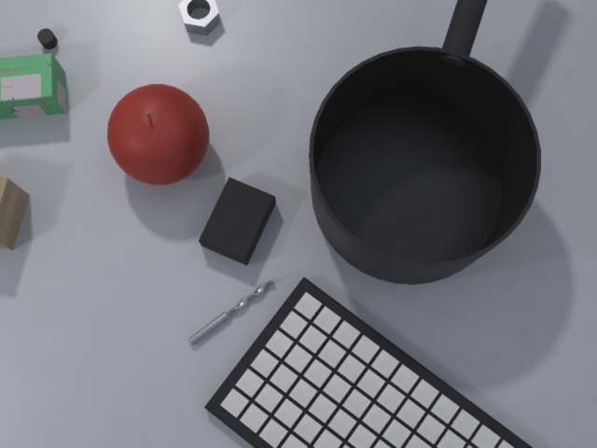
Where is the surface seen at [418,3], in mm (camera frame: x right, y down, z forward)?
(109, -201, 685)

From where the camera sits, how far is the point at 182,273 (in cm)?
62.7

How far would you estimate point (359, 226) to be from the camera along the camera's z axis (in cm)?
63.2

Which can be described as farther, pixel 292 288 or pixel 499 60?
pixel 499 60

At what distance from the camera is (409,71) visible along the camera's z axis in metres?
0.604

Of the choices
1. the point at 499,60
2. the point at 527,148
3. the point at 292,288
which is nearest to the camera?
the point at 527,148

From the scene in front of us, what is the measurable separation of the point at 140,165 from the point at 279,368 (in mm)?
192

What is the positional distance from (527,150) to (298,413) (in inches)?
10.48

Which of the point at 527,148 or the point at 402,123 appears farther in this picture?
the point at 402,123

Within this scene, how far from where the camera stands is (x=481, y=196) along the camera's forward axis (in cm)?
63.7

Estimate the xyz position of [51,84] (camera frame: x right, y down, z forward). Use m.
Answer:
(-0.206, -0.116, 0.627)

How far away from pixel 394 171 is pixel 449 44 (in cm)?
12.0

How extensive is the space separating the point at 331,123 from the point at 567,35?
23.8 cm

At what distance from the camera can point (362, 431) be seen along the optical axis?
1.903 feet

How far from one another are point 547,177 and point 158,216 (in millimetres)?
334

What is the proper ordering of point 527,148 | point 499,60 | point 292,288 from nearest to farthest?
point 527,148 → point 292,288 → point 499,60

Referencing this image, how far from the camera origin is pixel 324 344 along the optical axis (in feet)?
1.965

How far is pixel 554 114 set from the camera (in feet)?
2.162

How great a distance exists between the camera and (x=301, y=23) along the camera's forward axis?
68.1 centimetres

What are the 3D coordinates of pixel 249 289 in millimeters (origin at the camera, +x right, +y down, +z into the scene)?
(-41, 54, 624)

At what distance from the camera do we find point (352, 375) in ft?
1.936

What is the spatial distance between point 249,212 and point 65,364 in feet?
0.634
